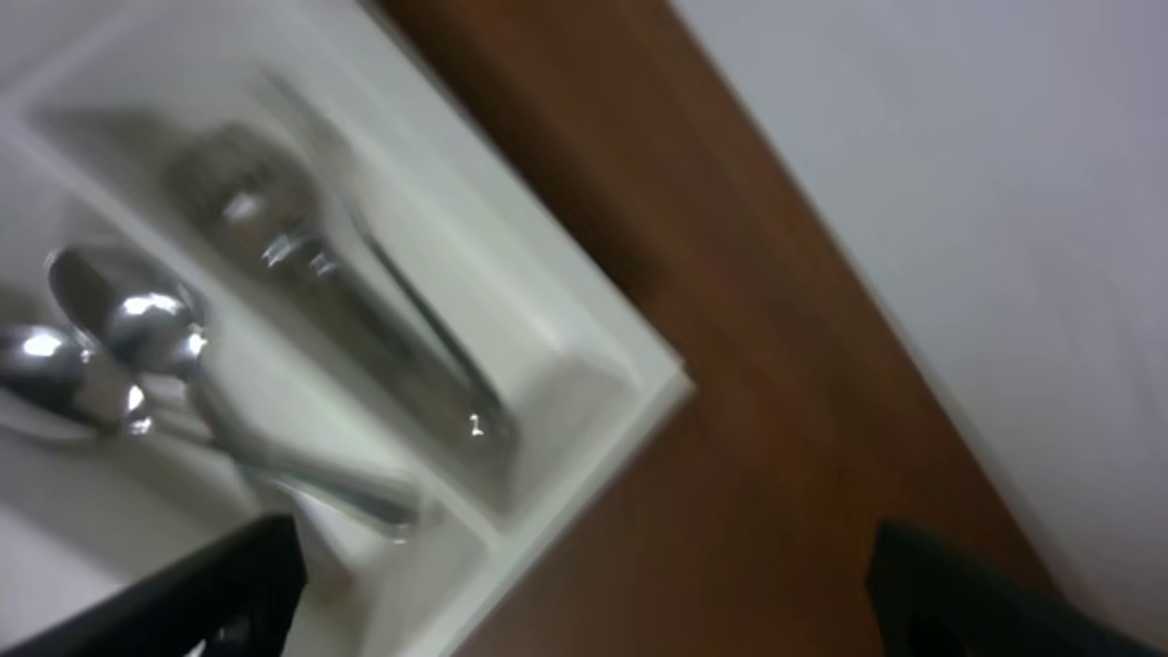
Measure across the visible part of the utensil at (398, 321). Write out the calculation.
True size ≈ 19.5 cm
Endpoints: (193, 143), (514, 422)
Size in the image = sqrt((514 - 193)^2 + (422 - 143)^2) = 425 px
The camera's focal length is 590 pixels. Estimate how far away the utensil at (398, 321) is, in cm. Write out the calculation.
Depth = focal length * true size / size in the image = 590 * 19.5 / 425 = 27.1 cm
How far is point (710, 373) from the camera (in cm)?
36.4
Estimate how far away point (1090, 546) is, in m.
0.462
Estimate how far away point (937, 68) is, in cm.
26.3
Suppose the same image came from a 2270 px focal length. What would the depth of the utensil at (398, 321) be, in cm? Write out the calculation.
Depth = focal length * true size / size in the image = 2270 * 19.5 / 425 = 104.2 cm
